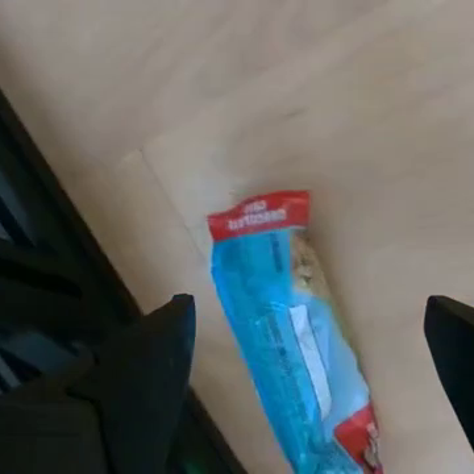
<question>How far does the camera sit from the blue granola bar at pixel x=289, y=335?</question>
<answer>12.9 cm.</answer>
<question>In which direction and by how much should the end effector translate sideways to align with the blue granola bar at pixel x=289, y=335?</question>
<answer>Left by 0.5 cm.</answer>
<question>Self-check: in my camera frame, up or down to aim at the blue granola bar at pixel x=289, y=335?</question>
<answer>Down.</answer>
